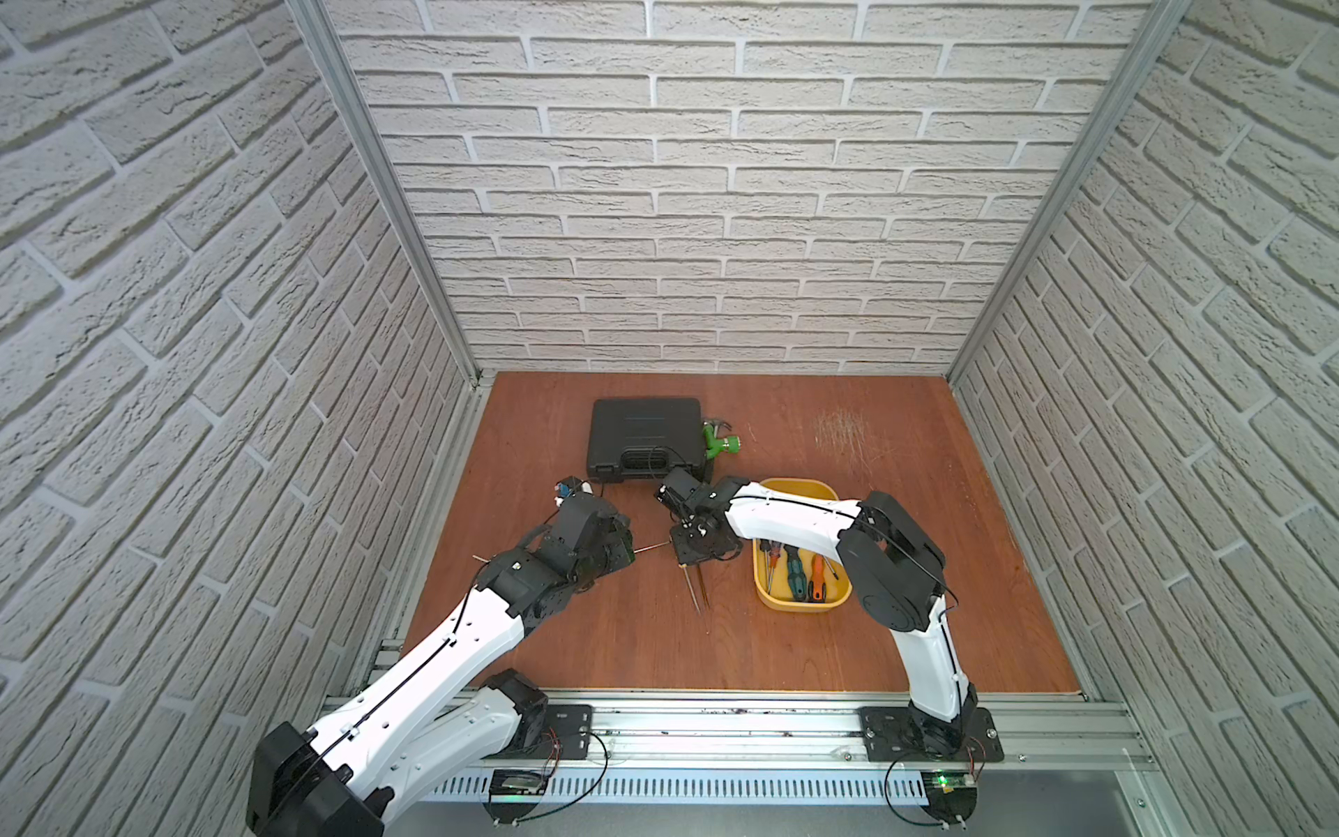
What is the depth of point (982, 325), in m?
1.122
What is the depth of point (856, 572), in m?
0.524
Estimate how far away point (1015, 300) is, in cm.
105.1
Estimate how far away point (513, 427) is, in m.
1.134
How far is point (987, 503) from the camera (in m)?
1.014
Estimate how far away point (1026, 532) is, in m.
1.012
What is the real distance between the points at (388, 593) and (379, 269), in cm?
59.0
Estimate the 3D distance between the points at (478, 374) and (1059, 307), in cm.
124.6
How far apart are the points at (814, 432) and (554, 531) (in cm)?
69.6
